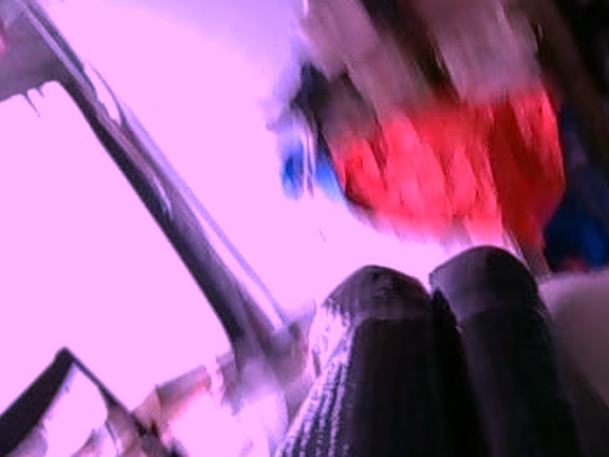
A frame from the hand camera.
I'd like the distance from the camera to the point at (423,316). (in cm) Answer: Its depth is about 7.3 cm.
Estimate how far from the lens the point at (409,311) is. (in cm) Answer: 7.3 cm, roughly.
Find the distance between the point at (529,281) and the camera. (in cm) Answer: The depth is 8.1 cm.
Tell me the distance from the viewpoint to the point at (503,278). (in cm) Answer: About 8.0 cm.
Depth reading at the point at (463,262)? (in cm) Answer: Around 8.5 cm.
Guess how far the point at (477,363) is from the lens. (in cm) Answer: Looks like 6.9 cm.
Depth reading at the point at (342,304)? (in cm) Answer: It's 7.9 cm away.
